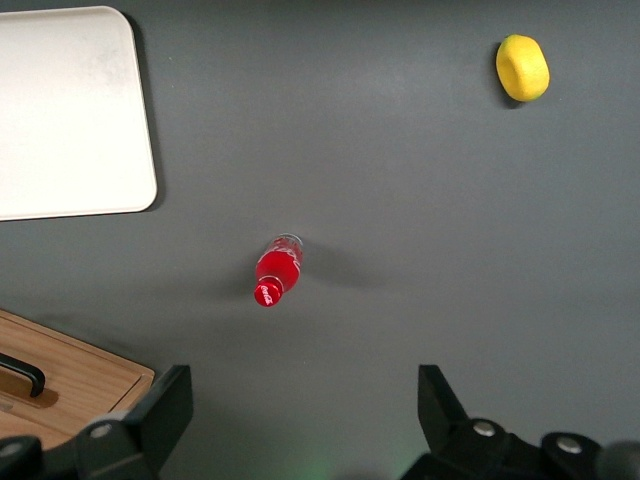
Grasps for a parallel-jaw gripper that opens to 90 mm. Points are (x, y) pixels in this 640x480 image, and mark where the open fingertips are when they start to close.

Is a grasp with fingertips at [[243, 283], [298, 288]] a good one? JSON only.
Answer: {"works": true}

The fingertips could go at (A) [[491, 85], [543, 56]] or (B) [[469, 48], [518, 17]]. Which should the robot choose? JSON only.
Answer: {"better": "A", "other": "misses"}

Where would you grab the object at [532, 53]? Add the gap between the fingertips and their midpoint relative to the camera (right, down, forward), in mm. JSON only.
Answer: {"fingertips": [[518, 106], [526, 34]], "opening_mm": 89, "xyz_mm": [262, -225, 506]}

